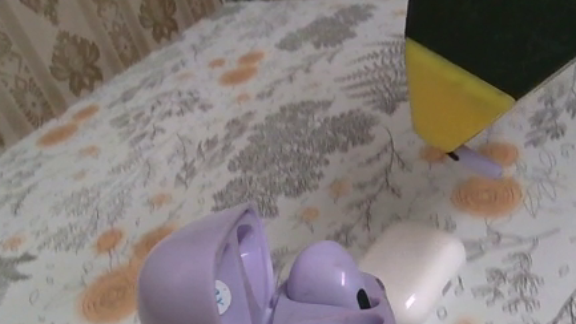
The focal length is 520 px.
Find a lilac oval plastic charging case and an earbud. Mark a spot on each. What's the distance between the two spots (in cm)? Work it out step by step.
Lilac oval plastic charging case: pixel (218, 319), depth ≈ 6.4 cm
Earbud: pixel (325, 278), depth ≈ 8.8 cm
Offset in the image plane ≈ 1.3 cm
Depth offset = 8.8 - 6.4 = 2.4 cm
Total distance = sqrt(offset in the image plane^2 + depth offset^2) = sqrt(1.3^2 + 2.4^2) = 2.7 cm
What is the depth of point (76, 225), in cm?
36.5
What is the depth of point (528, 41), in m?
0.129
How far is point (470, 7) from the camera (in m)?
0.133
